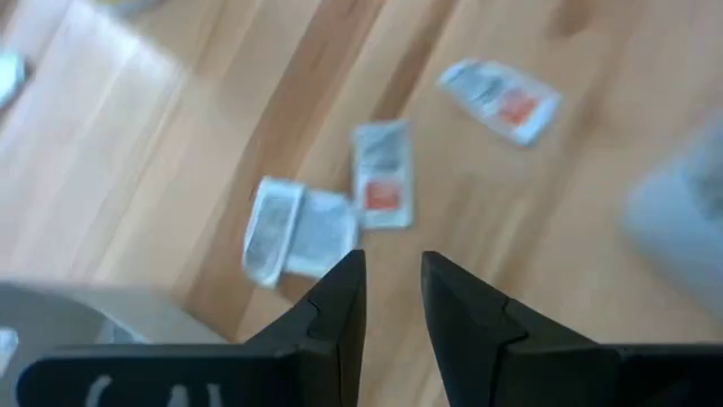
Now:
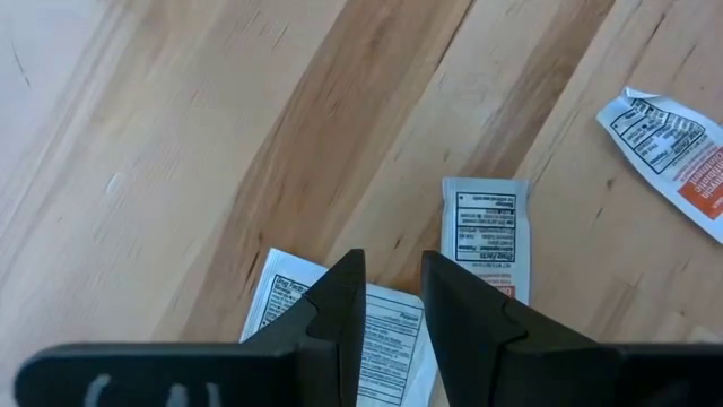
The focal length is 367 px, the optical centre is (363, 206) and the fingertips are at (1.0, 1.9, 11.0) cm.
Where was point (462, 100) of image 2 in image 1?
[377, 61]
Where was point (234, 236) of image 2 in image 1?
[243, 177]
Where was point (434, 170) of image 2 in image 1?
[354, 118]
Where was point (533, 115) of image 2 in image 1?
[410, 79]
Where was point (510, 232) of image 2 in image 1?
[394, 153]
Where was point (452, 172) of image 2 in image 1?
[363, 118]
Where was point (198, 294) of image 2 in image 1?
[216, 227]
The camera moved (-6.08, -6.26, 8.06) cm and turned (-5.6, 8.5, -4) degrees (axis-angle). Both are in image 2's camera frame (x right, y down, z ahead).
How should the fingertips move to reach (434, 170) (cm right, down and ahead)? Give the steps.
In image 1: (354, 118)
Lens distortion: small
With the camera's turn undone = (354, 118) rotated by (5.6, -8.5, 4) degrees = (306, 75)
Shift in x = 306 - 434 = -128 px
Pixels from centre = 306 - 363 = -57 px
Depth = (focal length · move right - pixels from centre · move ahead) / shift = (367 · (-6.08) - (-57) · 8.06) / (-128) = (-2231.36 - (-459.42)) / (-128) = -1771.94 / (-128) = 13.8 cm
Right of the camera = (x - centre x) · depth / focal length = (434 - 363) · 13.8 / 367 = 2.7 cm
Down from the camera = (y - centre y) · depth / focal length = (170 - 206) · 13.8 / 367 = -1.4 cm
Offset = (right, down, depth) - fingertips = (2.7, -1.4, 13.8) - (1.0, 1.9, 11.0) = (1.7, -3.3, 2.8) cm
If I closed now, would that point be between the fingertips? no
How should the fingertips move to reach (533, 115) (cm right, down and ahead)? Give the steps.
In image 1: (410, 79)
Lens distortion: small
With the camera's turn undone = (410, 79) rotated by (5.6, -8.5, 4) degrees = (366, 41)
Shift in x = 366 - 533 = -167 px
Pixels from centre = 366 - 363 = 3 px
Depth = (focal length · move right - pixels from centre · move ahead) / shift = (367 · (-6.08) - 3 · 8.06) / (-167) = (-2231.36 - 24.18) / (-167) = -2255.54 / (-167) = 13.5 cm
Right of the camera = (x - centre x) · depth / focal length = (533 - 363) · 13.5 / 367 = 6.3 cm
Down from the camera = (y - centre y) · depth / focal length = (115 - 206) · 13.5 / 367 = -3.3 cm
Offset = (right, down, depth) - fingertips = (6.3, -3.3, 13.5) - (1.0, 1.9, 11.0) = (5.3, -5.2, 2.5) cm
If I closed now, would that point be between the fingertips? no
